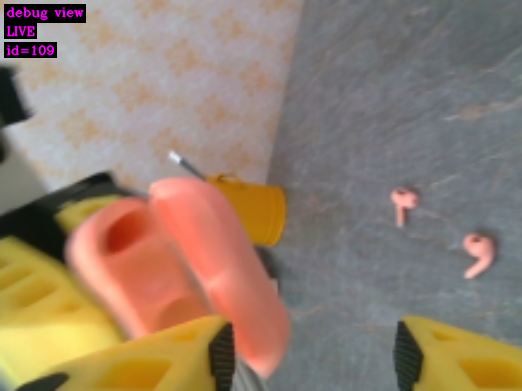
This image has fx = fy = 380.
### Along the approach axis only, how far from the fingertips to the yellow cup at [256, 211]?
394mm

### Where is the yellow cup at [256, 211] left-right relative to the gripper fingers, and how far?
80mm to the left

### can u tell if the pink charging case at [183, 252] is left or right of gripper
left

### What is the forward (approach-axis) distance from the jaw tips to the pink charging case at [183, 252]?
19mm

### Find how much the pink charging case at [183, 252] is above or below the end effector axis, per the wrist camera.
11mm up

